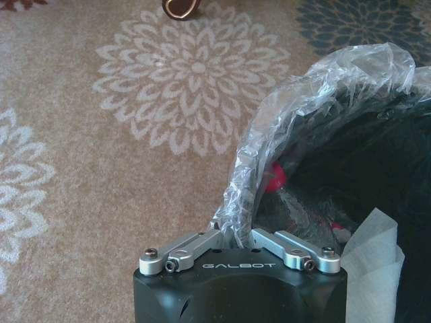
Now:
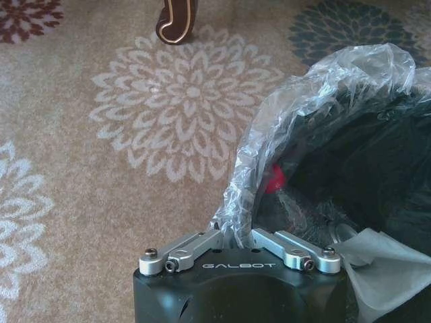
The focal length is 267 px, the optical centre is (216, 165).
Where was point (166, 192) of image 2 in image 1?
[168, 164]
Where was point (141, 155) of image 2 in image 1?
[144, 127]
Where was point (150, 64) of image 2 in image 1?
[155, 39]
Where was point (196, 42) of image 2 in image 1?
[202, 18]
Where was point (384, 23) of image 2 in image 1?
[393, 8]
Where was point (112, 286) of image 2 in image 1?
[112, 254]
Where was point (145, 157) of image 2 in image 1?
[148, 129]
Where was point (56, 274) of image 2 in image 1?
[57, 240]
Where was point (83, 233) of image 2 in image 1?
[85, 201]
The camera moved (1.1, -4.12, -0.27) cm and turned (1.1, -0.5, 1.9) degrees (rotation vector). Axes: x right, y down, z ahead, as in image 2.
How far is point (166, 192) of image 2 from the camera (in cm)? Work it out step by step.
Match in image 1: (168, 164)
Lens distortion: small
Corrected for the turn = (168, 164) rotated by (-1.1, 0.5, -1.9) degrees = (170, 171)
Shift in y = 171 - 192 = -21 px
Pixels from centre = 171 - 165 = 6 px
Depth = (focal length × move down - pixels from centre × move ahead) / shift = (267 × (-4.12) - 6 × (-0.27)) / (-21) = (-1100.04 - (-1.62)) / (-21) = -1098.42 / (-21) = 52.3 cm
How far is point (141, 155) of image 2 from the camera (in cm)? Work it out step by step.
Match in image 1: (144, 127)
Lens distortion: small
Corrected for the turn = (144, 127) rotated by (-1.1, 0.5, -1.9) degrees = (146, 135)
Shift in y = 135 - 155 = -20 px
Pixels from centre = 135 - 165 = -30 px
Depth = (focal length × move down - pixels from centre × move ahead) / shift = (267 × (-4.12) - (-30) × (-0.27)) / (-20) = (-1100.04 - 8.1) / (-20) = -1108.14 / (-20) = 55.4 cm
